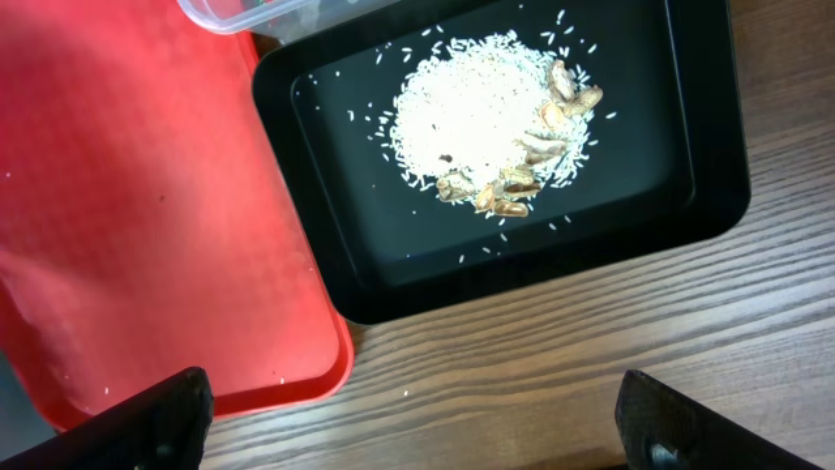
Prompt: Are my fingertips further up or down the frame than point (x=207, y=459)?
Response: up

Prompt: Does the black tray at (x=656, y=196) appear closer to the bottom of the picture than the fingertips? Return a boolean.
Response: false

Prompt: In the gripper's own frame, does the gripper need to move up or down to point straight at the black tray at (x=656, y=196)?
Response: down

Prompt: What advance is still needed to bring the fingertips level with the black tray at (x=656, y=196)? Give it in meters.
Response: 0.202 m

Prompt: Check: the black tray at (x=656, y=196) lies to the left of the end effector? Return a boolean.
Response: false

